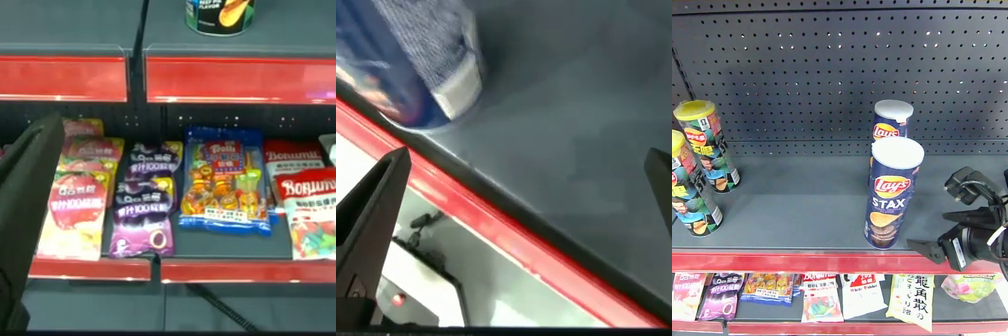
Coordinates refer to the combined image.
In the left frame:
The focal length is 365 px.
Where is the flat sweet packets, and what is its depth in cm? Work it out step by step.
Pixel: (225, 198)
Edges: (185, 177), (267, 184)
Apparent span = √((267 - 185)² + (184 - 177)²) = 82 px
True span ≈ 15.1 cm
Depth = focal length · true span / apparent span = 365 · 15.1 / 82 = 67.2 cm
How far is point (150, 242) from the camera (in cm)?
60.7
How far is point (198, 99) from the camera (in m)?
0.32
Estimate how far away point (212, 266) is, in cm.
60.3
